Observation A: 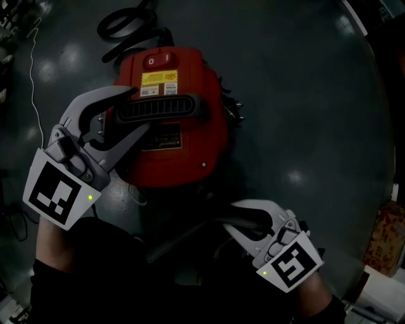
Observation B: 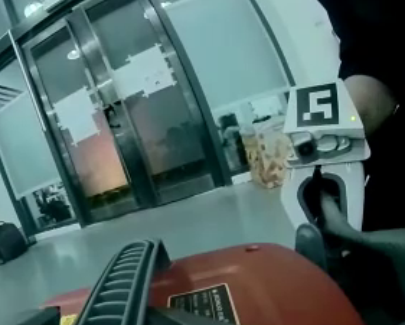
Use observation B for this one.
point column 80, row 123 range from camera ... 2.19 m.
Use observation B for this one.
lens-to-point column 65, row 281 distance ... 0.98 m.
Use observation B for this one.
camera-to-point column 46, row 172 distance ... 2.22 m.
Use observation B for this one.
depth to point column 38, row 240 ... 2.14 m.
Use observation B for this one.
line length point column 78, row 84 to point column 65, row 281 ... 2.09 m.
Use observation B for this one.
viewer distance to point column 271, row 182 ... 1.89 m.
